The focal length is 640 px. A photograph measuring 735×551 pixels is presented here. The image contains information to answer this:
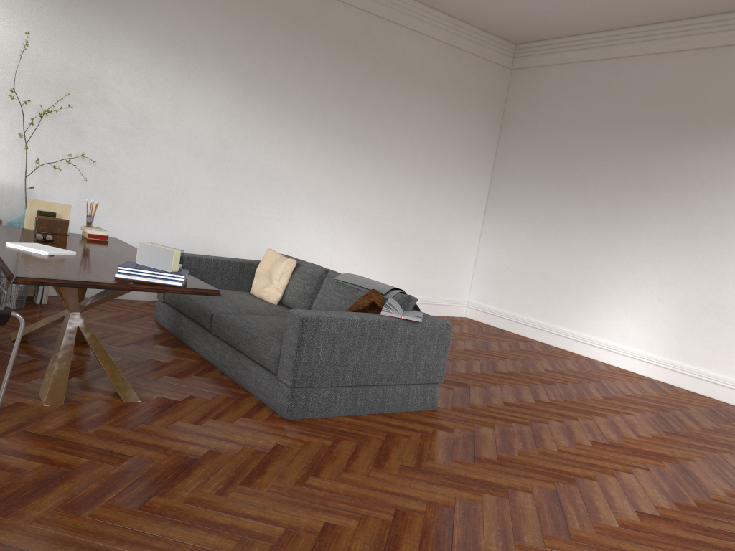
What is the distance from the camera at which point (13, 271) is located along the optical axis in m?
3.03

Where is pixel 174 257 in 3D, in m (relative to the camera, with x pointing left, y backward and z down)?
(1.04, -3.44, -0.17)

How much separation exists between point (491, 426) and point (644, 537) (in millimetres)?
1441

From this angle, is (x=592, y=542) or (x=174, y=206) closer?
(x=592, y=542)

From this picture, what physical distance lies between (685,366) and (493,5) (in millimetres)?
4734

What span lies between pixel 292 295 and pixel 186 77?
275cm

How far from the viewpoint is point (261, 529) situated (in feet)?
8.31

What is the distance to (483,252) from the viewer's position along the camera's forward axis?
369 inches

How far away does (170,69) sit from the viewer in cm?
646

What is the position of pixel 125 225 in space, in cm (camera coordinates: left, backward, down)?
(247, -650, -65)

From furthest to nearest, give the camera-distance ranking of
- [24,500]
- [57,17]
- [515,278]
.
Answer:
[515,278] > [57,17] > [24,500]

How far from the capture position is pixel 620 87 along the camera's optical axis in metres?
7.72

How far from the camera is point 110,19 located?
6.05 m

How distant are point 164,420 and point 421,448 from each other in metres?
1.47

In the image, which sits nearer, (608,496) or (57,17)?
(608,496)

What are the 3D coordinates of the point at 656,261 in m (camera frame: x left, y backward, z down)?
(-3.28, -7.21, -0.32)

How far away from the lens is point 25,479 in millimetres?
2610

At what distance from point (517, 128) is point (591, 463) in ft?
20.0

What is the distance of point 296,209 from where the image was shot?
759 centimetres

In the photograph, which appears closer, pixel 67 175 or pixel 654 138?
pixel 67 175

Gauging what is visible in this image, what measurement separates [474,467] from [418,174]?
5.58 meters

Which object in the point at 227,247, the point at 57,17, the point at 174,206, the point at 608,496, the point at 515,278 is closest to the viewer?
the point at 608,496

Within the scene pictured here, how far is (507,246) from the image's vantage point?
9008 millimetres
